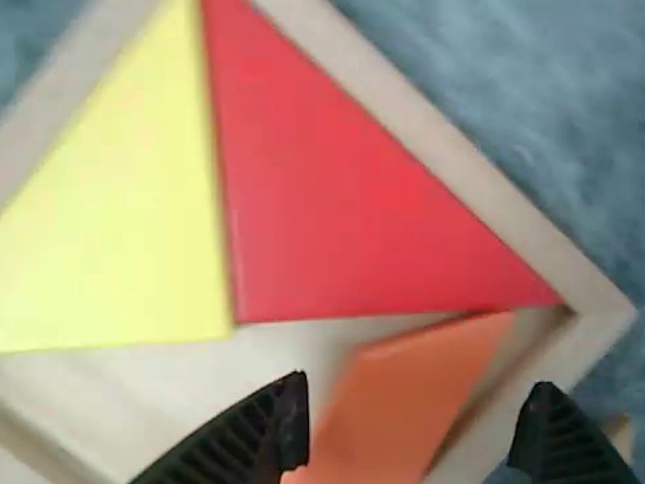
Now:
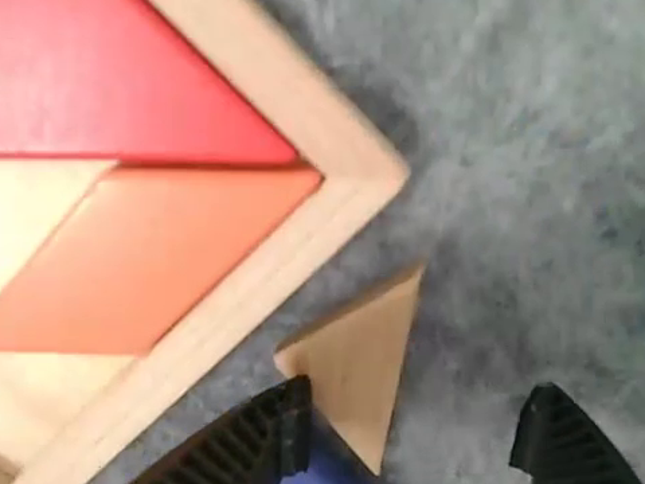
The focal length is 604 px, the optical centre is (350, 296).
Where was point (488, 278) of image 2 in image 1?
out of view
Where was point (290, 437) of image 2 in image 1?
on the gripper
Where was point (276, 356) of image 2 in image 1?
hidden
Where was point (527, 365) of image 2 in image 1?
out of view
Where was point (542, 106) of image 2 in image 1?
out of view
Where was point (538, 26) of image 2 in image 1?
out of view
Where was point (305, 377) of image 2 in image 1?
out of view
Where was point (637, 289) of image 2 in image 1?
out of view
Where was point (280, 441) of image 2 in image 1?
on the gripper
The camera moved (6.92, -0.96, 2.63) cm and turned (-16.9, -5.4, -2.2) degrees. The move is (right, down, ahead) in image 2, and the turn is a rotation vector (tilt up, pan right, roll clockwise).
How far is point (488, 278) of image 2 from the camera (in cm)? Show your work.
Same point in image 1: out of view, so can't triangulate
Depth ≈ 11.2 cm
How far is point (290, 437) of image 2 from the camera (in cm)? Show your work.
Same point in image 1: it moves with the camera, so can't triangulate
Depth ≈ 11.0 cm
